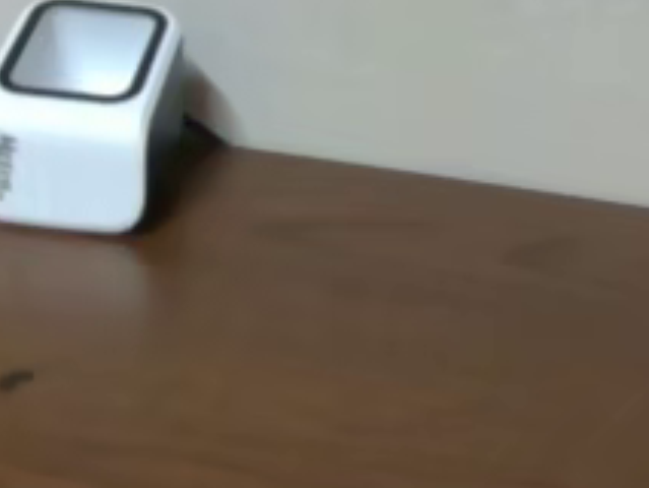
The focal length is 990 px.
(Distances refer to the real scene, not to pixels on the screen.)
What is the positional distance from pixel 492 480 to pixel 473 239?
8.11 inches

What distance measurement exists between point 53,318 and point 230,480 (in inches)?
5.28

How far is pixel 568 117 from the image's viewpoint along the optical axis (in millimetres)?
590

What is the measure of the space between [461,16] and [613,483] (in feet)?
1.016

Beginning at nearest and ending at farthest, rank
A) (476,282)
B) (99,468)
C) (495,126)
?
(99,468)
(476,282)
(495,126)

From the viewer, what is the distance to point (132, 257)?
0.510m

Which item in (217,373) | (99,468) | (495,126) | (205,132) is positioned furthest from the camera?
(205,132)

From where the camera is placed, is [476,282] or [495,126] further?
[495,126]

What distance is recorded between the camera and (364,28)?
596mm

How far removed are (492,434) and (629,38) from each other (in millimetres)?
280

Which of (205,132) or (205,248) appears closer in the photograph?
(205,248)

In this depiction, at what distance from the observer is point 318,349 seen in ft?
1.455

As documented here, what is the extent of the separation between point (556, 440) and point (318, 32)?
0.311 meters

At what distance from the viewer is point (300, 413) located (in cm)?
40.1

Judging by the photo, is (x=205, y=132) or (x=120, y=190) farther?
(x=205, y=132)

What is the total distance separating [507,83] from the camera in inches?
23.20

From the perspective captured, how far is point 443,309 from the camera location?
0.479 metres

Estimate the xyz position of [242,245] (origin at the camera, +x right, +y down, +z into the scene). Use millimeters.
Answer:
(-40, 2, 526)

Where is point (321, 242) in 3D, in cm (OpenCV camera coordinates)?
(0.0, 0.0, 53.6)

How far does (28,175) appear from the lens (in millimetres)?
515

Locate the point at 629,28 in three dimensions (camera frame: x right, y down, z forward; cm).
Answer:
(17.6, -12.3, 56.0)

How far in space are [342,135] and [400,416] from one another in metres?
0.265

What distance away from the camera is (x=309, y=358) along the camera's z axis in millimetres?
435
